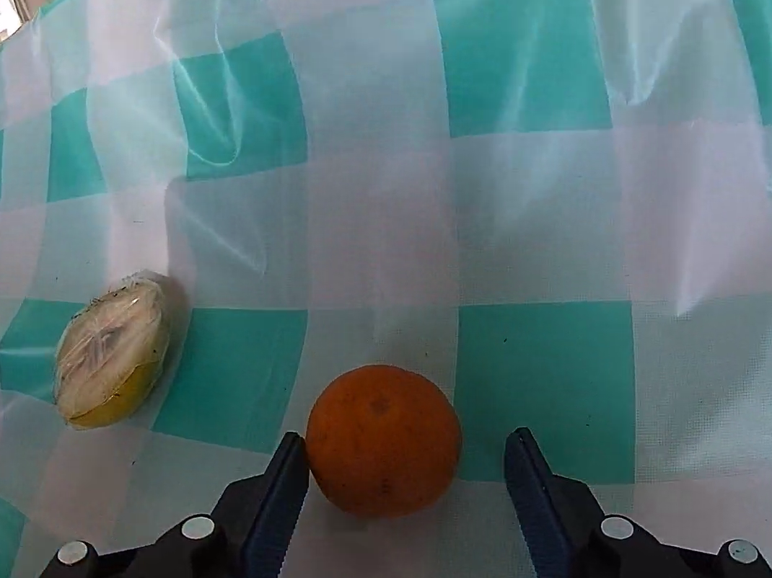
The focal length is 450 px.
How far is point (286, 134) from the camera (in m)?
0.157
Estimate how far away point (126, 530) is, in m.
0.126
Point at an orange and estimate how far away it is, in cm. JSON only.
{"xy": [382, 442], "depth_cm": 10.5}
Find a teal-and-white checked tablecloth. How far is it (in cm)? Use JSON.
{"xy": [547, 202], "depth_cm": 13.6}
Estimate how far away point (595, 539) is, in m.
0.072
